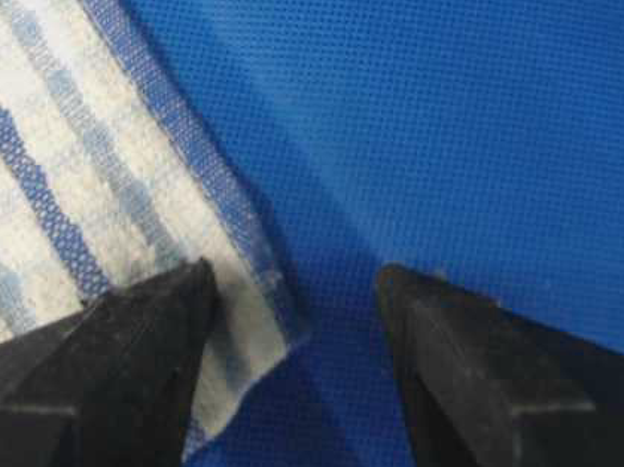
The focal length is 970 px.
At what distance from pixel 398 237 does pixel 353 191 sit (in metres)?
0.010

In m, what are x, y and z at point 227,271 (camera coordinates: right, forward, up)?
(-0.014, 0.158, -0.006)

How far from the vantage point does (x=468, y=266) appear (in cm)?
15.5

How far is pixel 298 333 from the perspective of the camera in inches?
5.96

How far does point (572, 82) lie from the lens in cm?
16.0

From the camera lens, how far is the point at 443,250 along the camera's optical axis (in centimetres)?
15.5

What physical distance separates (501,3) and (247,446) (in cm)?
8.4

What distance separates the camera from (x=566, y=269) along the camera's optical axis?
0.508 ft

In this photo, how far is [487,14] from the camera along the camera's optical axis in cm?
16.2

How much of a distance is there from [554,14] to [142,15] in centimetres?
6.9

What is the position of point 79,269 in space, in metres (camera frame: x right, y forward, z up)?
(-0.038, 0.159, -0.006)

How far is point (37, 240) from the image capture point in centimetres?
14.4

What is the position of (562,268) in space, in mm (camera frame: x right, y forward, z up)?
(40, 155, -6)

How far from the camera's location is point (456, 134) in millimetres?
158

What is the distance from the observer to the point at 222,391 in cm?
16.5

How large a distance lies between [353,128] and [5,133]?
55 millimetres

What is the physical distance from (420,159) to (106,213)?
5.1 centimetres

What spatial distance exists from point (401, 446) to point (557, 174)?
50 mm
